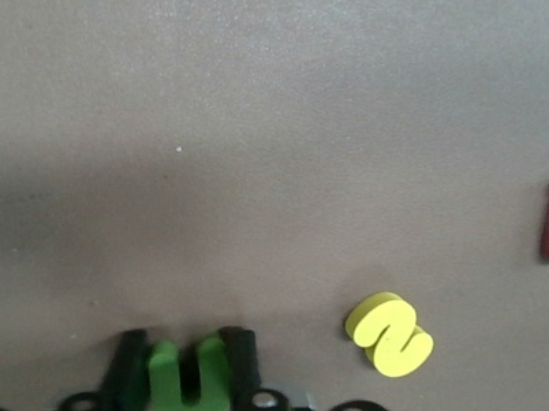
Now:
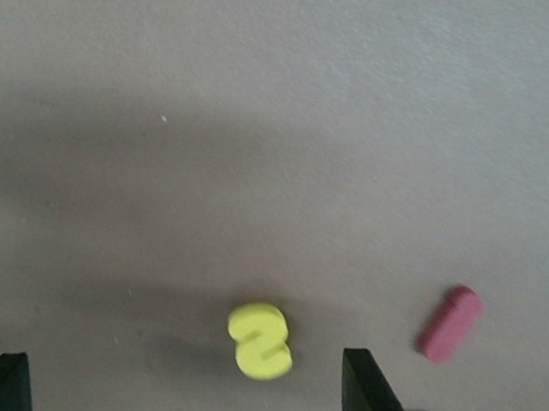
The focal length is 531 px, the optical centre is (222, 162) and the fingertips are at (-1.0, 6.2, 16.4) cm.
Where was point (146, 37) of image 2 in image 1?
[118, 68]
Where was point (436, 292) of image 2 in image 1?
[539, 195]
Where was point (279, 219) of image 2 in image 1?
[350, 197]
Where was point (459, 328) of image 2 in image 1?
out of view
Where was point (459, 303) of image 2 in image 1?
out of view
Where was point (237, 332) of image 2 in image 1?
[365, 337]
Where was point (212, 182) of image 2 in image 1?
[263, 193]
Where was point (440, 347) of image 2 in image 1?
out of view
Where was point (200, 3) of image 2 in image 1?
[159, 5]
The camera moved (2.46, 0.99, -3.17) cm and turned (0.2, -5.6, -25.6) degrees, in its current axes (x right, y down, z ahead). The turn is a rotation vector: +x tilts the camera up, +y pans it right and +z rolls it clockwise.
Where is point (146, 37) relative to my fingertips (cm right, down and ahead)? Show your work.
In image 1: (118, 68)
Lens distortion: small
With the camera's turn undone = (118, 68) rotated by (-0.2, 5.6, 25.6) degrees = (219, 47)
Disparity in x = 219 - 146 = 73 px
Pixels from centre = 219 - 222 = -3 px
Depth = (focal length * move right - pixels from centre * move ahead) / disparity = (531 * 2.46 - (-3) * (-3.17)) / 73 = (1306.26 - 9.51) / 73 = 1296.75 / 73 = 17.8 cm
Right of the camera = (x - centre x) * depth / focal length = (146 - 222) * 17.8 / 531 = -2.5 cm
Down from the camera = (y - centre y) * depth / focal length = (37 - 162) * 17.8 / 531 = -4.2 cm
Offset = (right, down, depth) - fingertips = (-2.5, -4.2, 17.8) - (-1.0, 6.2, 16.4) = (-1.5, -10.4, 1.4) cm
Between the fingers? no
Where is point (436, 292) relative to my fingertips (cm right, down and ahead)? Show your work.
In image 1: (539, 195)
Lens distortion: small
With the camera's turn undone = (539, 195) rotated by (-0.2, 5.6, 25.6) degrees = (562, 353)
Disparity in x = 562 - 436 = 126 px
Pixels from centre = 562 - 222 = 340 px
Depth = (focal length * move right - pixels from centre * move ahead) / disparity = (531 * 2.46 - 340 * (-3.17)) / 126 = (1306.26 - (-1077.8)) / 126 = 2384.06 / 126 = 18.9 cm
Right of the camera = (x - centre x) * depth / focal length = (436 - 222) * 18.9 / 531 = 7.6 cm
Down from the camera = (y - centre y) * depth / focal length = (292 - 162) * 18.9 / 531 = 4.6 cm
Offset = (right, down, depth) - fingertips = (7.6, 4.6, 18.9) - (-1.0, 6.2, 16.4) = (8.6, -1.6, 2.5) cm
Between the fingers? no
